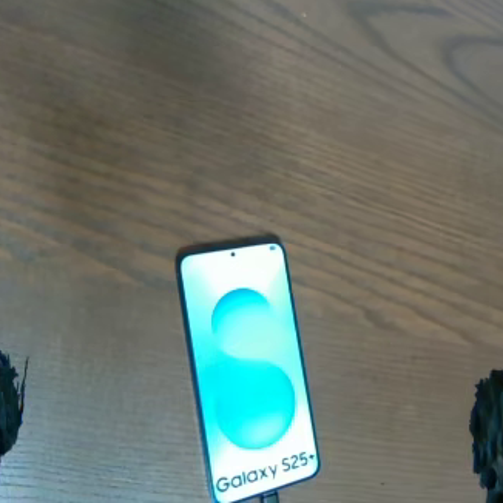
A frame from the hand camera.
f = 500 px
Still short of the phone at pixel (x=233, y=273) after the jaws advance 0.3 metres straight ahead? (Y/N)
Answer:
N
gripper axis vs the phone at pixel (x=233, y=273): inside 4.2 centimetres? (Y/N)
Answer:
N
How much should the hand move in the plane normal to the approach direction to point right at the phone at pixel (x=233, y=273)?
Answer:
left 0.008 metres; down 0.099 metres
